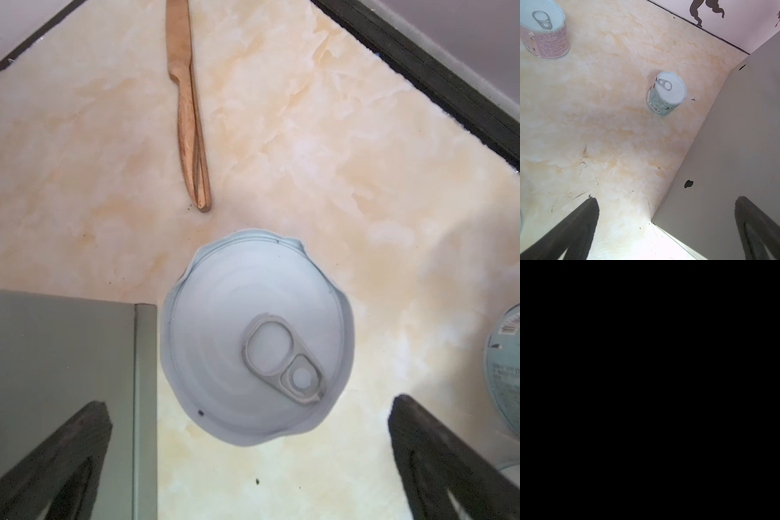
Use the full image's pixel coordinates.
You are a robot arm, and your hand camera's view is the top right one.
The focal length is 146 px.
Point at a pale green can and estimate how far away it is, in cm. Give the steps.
Position in the image: (666, 93)
Opposite edges: (652, 85), (681, 103)
Apparent size = sqrt((681 - 652)**2 + (103 - 85)**2) = 34 px
Physical size ~ 7.0 cm
Distance from the camera = focal length * physical size / apparent size = 146 * 7.0 / 34 = 30.1 cm
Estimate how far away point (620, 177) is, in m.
0.27
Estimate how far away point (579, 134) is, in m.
0.26
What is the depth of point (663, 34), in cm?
44.0
